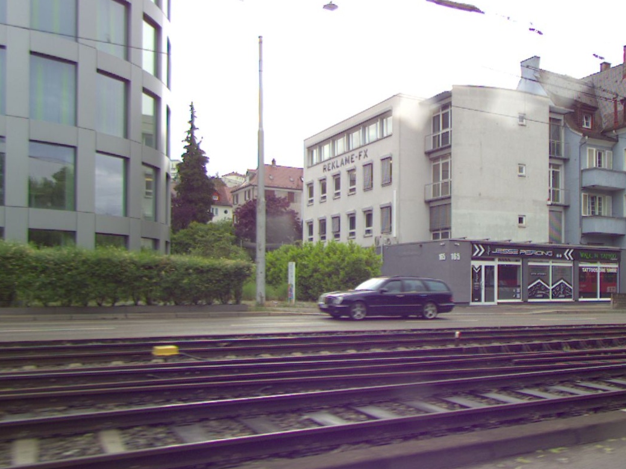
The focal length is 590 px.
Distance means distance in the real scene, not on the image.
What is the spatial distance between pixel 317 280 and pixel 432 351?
63.7ft

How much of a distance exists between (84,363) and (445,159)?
3082 centimetres

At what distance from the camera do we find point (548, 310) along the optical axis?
24.5 meters

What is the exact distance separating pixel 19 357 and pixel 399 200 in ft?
98.3

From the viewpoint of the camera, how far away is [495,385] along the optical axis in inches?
306

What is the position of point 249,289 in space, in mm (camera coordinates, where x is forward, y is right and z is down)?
(27323, -2847, 2445)

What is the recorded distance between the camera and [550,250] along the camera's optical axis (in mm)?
33018

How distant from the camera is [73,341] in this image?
12.1 meters

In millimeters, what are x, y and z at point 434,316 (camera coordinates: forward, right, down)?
(19421, 4065, 2652)

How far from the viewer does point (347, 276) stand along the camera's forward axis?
2848 cm

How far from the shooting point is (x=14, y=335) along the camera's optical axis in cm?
1330

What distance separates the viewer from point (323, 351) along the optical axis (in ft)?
32.9

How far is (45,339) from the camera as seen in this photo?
1207cm

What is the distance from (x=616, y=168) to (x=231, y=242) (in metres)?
40.9

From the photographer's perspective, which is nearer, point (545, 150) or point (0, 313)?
point (0, 313)

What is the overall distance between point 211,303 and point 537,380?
14159 millimetres

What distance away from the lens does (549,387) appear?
7.62 metres

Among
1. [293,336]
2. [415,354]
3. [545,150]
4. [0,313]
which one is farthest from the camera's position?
[545,150]

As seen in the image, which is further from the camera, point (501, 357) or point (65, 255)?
point (65, 255)

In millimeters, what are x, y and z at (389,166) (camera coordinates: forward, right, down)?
(38469, 5019, -4229)

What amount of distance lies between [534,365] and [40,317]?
1435 cm

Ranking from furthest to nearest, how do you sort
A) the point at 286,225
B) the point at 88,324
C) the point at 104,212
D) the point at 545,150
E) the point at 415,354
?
the point at 286,225, the point at 545,150, the point at 104,212, the point at 88,324, the point at 415,354

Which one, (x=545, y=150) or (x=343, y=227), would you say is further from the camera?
(x=343, y=227)
